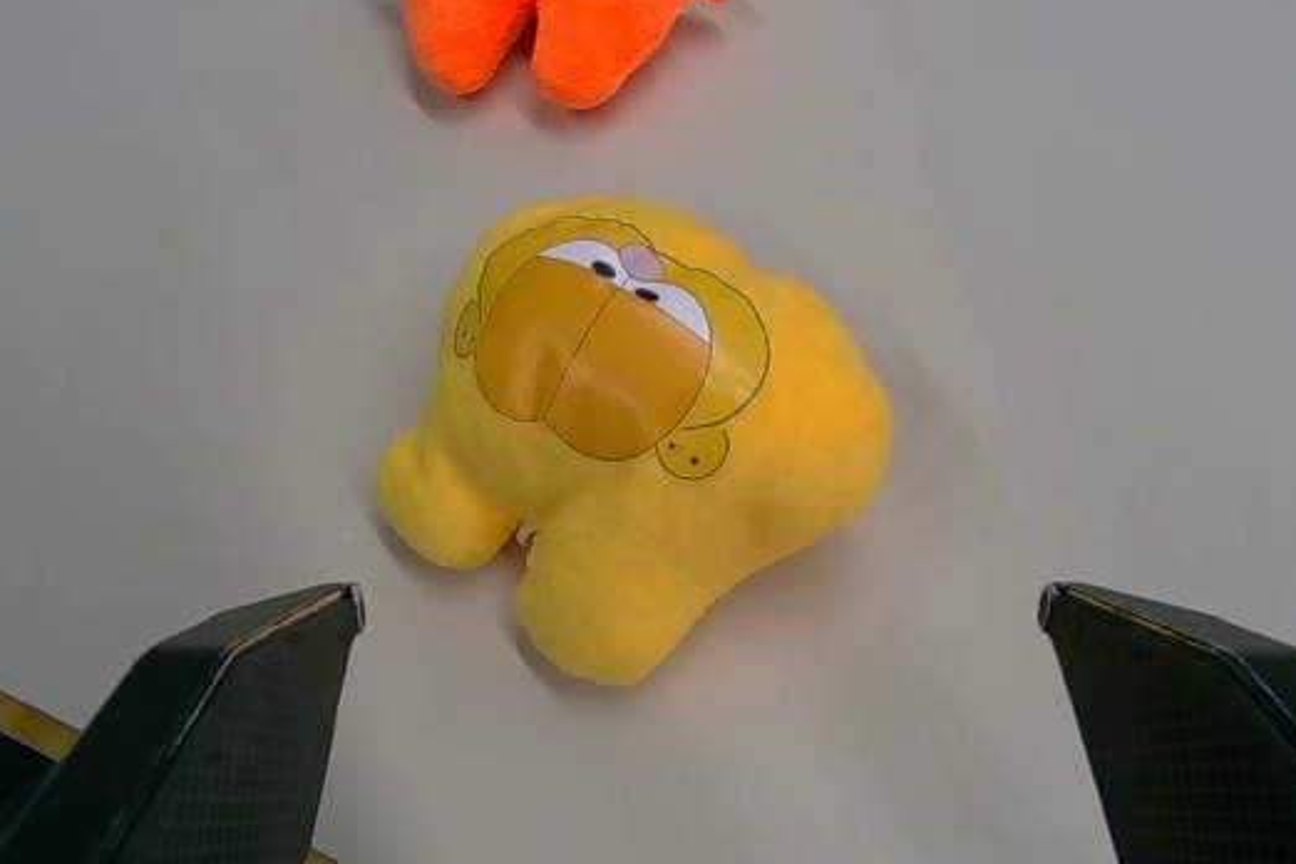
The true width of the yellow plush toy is 0.09 m.
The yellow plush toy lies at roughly 0.19 m from the camera.
